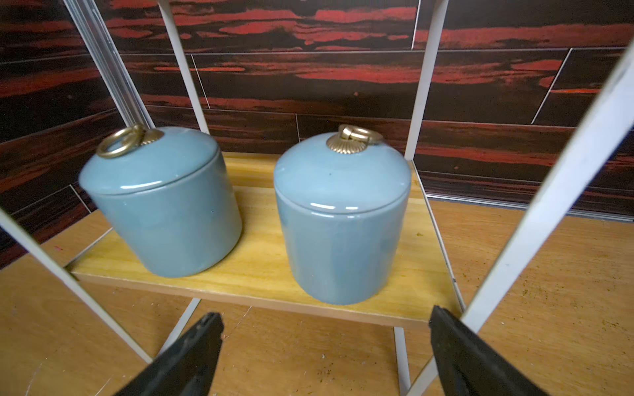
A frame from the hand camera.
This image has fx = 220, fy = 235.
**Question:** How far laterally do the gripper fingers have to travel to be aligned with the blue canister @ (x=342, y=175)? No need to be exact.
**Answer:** Roughly 0.01 m to the right.

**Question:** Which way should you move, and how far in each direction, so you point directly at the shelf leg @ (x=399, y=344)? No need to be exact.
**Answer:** Shift 0.09 m to the right and 0.18 m down.

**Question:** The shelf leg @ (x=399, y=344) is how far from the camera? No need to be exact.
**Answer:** Approximately 0.27 m.

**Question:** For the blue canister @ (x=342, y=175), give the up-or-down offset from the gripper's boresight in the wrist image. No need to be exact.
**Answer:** Move 0.05 m up.

